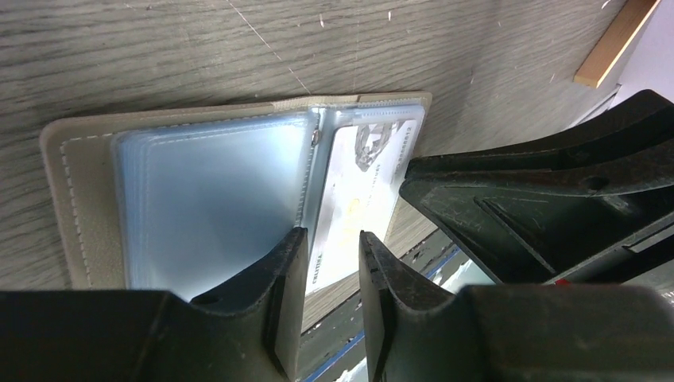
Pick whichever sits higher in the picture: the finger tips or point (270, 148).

point (270, 148)

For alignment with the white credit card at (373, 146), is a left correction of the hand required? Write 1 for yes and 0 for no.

0

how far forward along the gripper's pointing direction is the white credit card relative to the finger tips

0.032 m

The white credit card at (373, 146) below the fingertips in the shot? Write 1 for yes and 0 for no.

0

